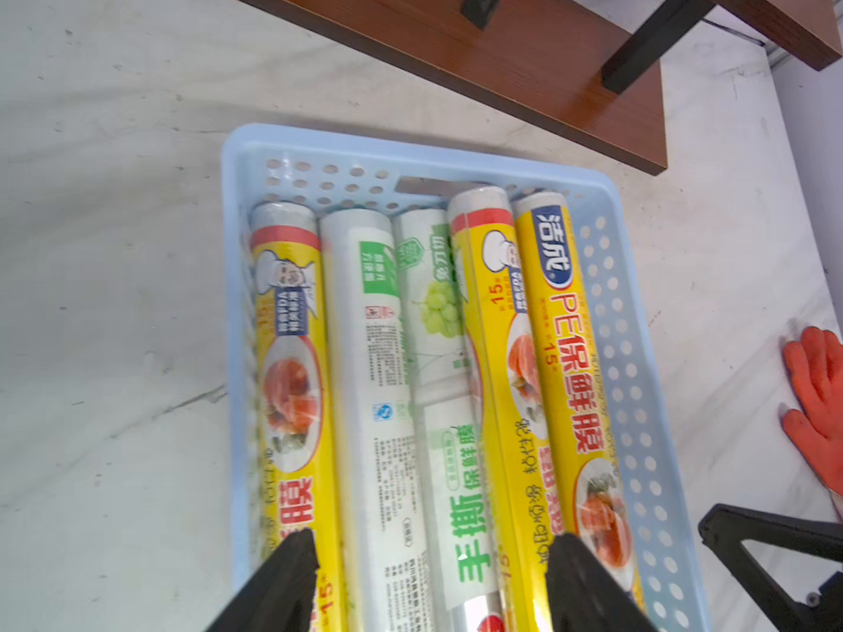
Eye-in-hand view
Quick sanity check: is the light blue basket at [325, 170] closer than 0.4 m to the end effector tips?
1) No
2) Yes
2)
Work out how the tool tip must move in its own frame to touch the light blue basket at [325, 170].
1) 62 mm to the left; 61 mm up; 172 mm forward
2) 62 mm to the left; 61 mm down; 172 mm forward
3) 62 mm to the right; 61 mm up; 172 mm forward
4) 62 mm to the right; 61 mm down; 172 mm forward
1)
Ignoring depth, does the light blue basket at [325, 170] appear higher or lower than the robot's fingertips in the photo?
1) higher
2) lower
1)
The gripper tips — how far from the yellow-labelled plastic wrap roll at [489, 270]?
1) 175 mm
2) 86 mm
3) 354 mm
1)
